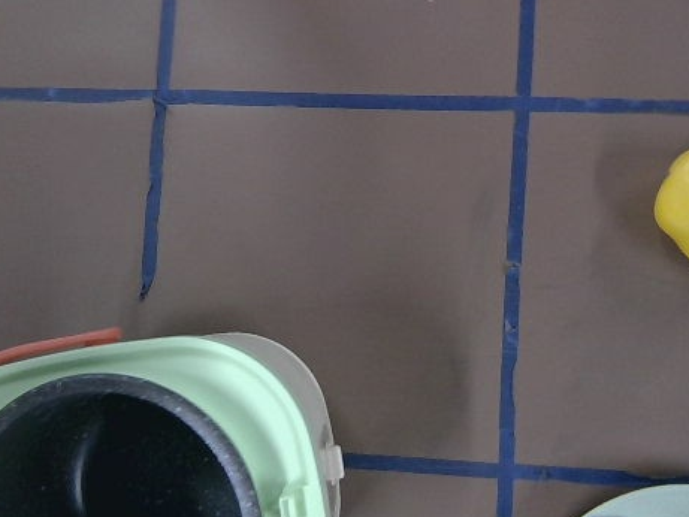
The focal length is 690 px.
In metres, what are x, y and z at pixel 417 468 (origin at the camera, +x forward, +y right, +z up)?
(0.450, 0.048, -0.138)

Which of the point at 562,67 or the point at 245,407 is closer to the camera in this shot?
the point at 245,407

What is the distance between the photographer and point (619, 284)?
449 mm

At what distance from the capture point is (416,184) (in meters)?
0.463

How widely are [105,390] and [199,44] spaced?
28.1cm

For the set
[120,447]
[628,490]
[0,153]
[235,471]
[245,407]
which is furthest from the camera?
[0,153]

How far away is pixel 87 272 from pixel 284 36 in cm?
21.2

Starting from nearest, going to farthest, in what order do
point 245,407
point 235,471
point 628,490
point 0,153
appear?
point 235,471
point 245,407
point 628,490
point 0,153

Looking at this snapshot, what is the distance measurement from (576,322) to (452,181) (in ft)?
0.399

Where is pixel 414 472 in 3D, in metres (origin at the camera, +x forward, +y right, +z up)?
(0.450, 0.046, -0.141)

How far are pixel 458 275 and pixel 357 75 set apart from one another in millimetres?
151

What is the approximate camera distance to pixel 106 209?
476 mm

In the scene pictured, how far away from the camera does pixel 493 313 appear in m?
0.453

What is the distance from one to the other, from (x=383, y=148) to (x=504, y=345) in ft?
0.502

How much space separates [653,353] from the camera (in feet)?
1.460

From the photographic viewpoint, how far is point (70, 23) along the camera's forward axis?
1.597ft

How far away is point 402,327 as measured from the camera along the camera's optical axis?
1.499 ft

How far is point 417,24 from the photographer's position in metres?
0.470

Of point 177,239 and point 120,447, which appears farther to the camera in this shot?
point 177,239

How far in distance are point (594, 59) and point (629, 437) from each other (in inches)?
9.68

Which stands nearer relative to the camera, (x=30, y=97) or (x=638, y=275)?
(x=638, y=275)

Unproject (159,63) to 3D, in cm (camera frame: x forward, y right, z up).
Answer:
(48.1, -12.9, 13.5)

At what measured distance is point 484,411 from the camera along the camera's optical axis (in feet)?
1.475
